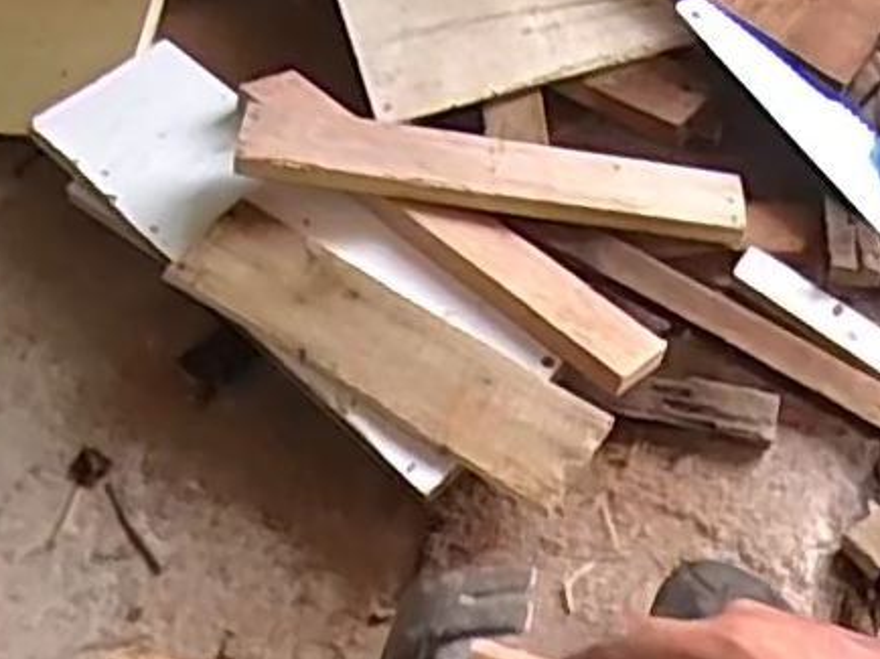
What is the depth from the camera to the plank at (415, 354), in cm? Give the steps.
Edges: (195, 240), (583, 469)
True size across the view ≈ 27.6 cm
Size in pixels = √((583 − 195)² + (469 − 240)²) = 451 px
Focal length ≈ 1230 px
Depth = focal length × true size / size in pixels = 1230 × 27.6 / 451 = 75.3 cm
